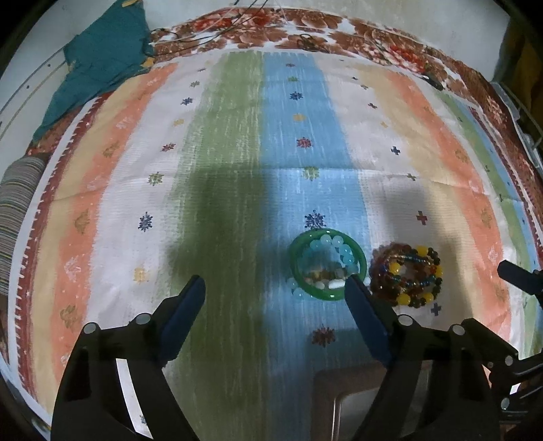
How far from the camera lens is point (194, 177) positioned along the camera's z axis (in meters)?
0.23

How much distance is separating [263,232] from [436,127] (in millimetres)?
422

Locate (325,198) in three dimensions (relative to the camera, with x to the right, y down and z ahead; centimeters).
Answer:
(5.6, -2.8, 22.4)

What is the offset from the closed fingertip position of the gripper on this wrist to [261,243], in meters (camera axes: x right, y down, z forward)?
(-0.014, -0.016, 0.073)

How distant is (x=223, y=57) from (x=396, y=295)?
22.15 inches

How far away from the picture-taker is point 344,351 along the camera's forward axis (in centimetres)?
16.4

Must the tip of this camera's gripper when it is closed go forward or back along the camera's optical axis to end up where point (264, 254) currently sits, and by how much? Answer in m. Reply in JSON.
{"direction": "forward", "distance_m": 0.068}

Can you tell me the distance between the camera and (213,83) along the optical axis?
12.45 inches

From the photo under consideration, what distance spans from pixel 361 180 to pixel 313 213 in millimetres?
77

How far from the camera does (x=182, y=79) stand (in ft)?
1.08

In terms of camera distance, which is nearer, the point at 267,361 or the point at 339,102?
the point at 267,361

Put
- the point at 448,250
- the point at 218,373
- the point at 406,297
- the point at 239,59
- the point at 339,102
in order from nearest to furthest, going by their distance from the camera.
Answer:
1. the point at 218,373
2. the point at 406,297
3. the point at 448,250
4. the point at 339,102
5. the point at 239,59

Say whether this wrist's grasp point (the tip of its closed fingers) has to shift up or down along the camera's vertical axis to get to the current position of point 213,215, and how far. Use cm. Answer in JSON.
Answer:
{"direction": "up", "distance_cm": 4.3}

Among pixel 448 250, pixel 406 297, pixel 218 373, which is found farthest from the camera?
pixel 448 250

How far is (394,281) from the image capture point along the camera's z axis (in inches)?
7.00

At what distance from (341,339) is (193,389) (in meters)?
0.15

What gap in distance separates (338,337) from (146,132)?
1.242 feet

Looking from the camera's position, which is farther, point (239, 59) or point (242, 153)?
point (239, 59)

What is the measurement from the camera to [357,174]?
237mm

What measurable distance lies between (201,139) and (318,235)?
0.20m

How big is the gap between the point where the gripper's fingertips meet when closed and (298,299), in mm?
67

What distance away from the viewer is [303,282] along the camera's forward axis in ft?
0.57

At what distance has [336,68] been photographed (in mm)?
364

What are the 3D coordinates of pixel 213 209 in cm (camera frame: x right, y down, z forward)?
(-6.5, -1.5, 21.4)

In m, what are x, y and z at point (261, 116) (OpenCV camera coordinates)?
(-0.020, -0.159, 0.279)

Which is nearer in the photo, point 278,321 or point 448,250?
point 278,321

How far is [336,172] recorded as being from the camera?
0.778 feet
